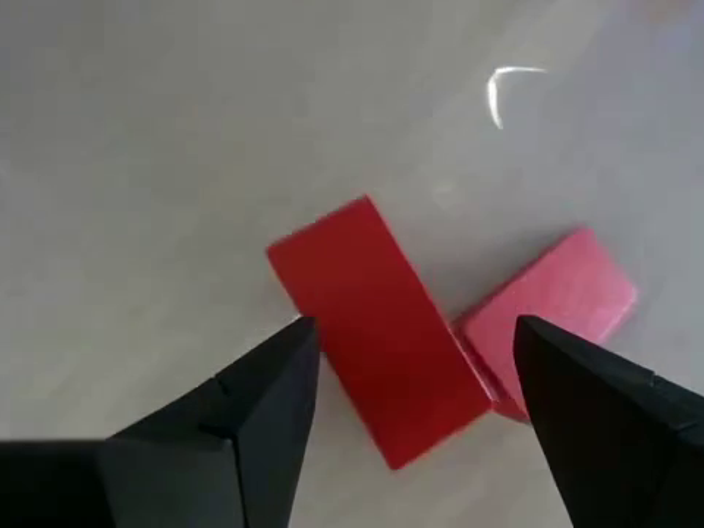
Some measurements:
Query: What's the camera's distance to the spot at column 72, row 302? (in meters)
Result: The range from the camera to the spot at column 72, row 302 is 0.139 m.
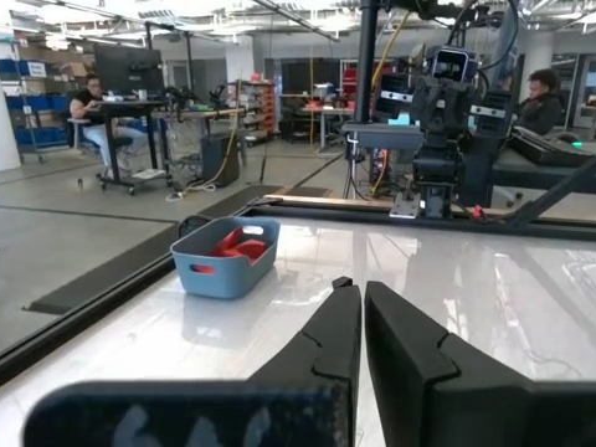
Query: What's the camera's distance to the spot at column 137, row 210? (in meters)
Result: The range from the camera to the spot at column 137, row 210 is 3.244 m.
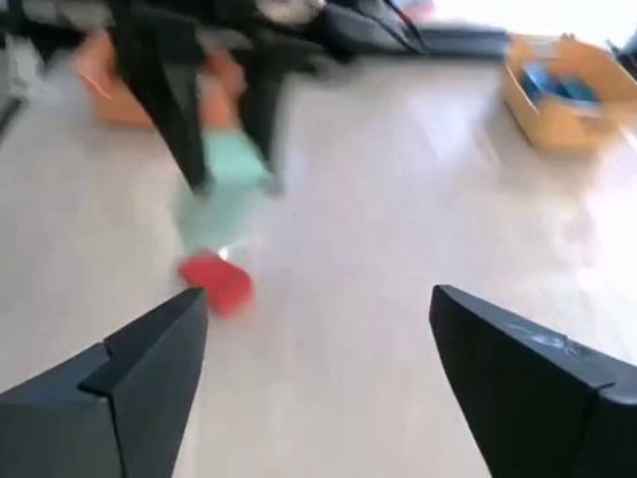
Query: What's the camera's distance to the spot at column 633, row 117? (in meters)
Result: The range from the camera to the spot at column 633, row 117 is 0.422 m.
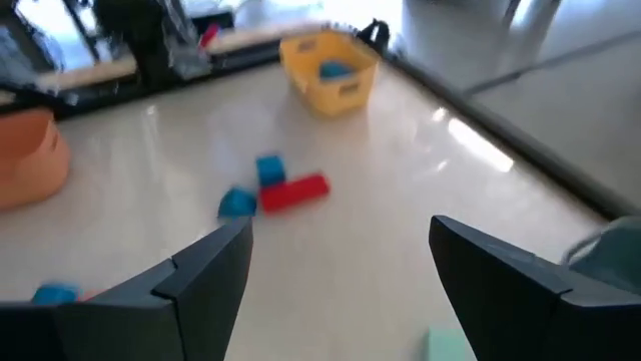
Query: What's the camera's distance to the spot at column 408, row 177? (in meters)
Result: The range from the camera to the spot at column 408, row 177 is 0.374 m.
